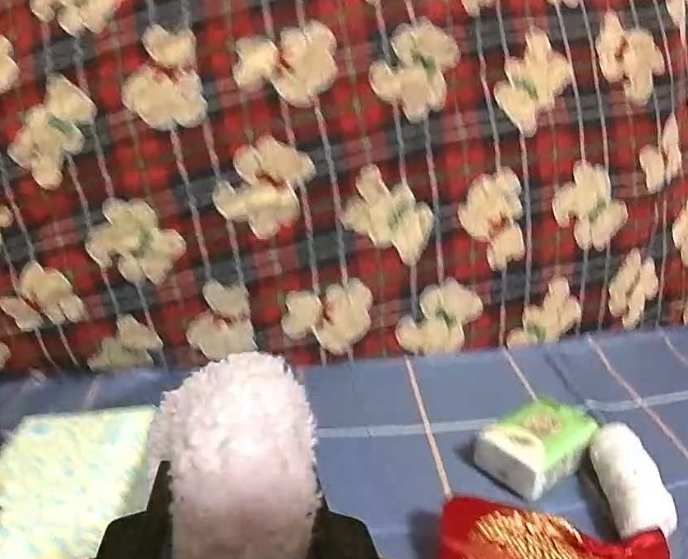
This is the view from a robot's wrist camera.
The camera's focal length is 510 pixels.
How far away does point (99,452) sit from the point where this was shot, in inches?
Roughly 9 in.
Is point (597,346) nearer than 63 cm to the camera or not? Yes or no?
Yes.
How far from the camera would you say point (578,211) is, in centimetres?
Roughly 41 cm.
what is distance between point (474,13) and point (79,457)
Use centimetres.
Roughly 41 cm.
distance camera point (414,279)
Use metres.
Roughly 0.42 m.
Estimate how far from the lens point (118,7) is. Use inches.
Roughly 12 in.
